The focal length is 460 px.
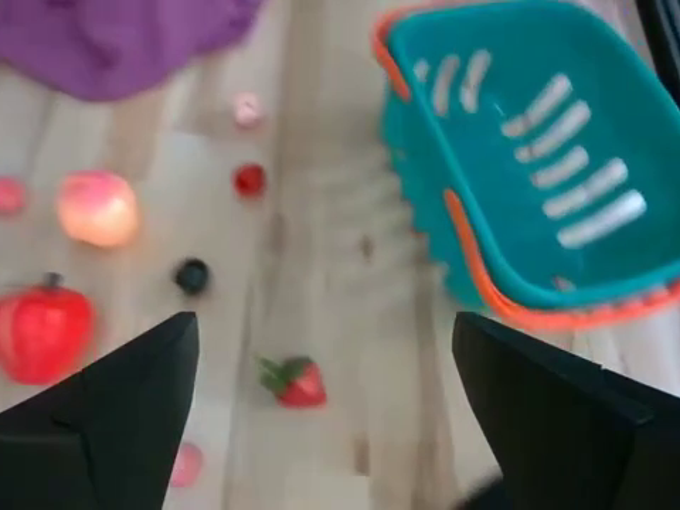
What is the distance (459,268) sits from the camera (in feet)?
0.99

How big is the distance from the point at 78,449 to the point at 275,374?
0.24 metres

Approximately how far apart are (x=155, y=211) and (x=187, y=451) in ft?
0.56

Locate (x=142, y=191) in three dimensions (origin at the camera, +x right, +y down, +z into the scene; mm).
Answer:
(-151, -48, 336)

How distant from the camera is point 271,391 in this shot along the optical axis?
0.29 metres

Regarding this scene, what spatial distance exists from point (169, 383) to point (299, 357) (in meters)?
0.23

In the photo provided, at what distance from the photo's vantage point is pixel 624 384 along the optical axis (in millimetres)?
74

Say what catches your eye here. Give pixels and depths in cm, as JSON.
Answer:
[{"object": "small strawberry", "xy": [296, 381], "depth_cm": 26.9}]

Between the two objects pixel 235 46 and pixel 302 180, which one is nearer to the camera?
pixel 302 180

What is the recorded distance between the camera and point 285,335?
12.32 inches

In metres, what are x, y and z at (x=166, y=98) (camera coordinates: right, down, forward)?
(-0.146, -0.131, 0.372)

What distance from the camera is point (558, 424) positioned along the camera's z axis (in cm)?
7.5

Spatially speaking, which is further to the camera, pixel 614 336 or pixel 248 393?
pixel 614 336

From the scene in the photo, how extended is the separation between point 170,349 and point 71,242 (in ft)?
0.92

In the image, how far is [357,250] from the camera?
347 millimetres

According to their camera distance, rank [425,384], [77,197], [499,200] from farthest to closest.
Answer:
1. [499,200]
2. [425,384]
3. [77,197]

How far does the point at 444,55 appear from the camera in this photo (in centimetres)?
36.1

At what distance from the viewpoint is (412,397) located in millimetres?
312
